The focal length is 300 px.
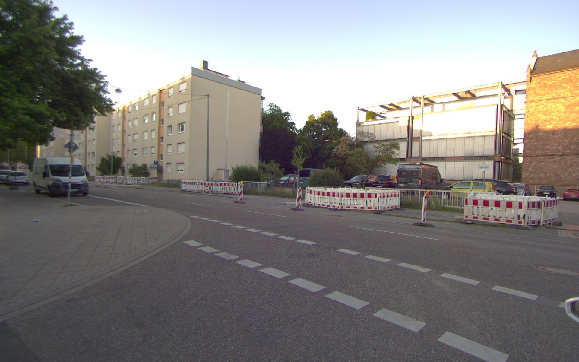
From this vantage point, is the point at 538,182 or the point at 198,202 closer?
the point at 198,202

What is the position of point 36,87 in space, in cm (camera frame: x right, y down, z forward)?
(-1267, -457, 1476)

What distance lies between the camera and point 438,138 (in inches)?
2058

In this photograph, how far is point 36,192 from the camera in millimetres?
19373

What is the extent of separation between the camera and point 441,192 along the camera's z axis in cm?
2102

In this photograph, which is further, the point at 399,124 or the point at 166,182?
the point at 399,124

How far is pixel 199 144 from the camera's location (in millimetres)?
42057

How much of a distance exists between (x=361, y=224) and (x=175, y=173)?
1535 inches

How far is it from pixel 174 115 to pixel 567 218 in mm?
43931

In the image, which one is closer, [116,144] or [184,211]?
[184,211]

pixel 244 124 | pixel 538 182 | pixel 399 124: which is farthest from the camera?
pixel 399 124

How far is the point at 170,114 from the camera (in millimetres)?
44727

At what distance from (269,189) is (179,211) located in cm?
1578

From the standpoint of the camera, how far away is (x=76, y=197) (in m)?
16.5

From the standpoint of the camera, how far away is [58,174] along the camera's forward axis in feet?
60.2

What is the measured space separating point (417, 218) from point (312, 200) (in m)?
7.32

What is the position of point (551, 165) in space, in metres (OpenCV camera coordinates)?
(36.52, -2.38, 41.81)

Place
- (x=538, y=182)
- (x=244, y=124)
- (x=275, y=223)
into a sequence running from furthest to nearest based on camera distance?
1. (x=244, y=124)
2. (x=538, y=182)
3. (x=275, y=223)

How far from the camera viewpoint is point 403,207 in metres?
16.1

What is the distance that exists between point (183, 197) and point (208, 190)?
27.3 ft

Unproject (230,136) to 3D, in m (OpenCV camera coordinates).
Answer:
(-9.47, -6.96, 45.71)

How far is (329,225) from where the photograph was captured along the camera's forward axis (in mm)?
9223

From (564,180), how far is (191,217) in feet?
168
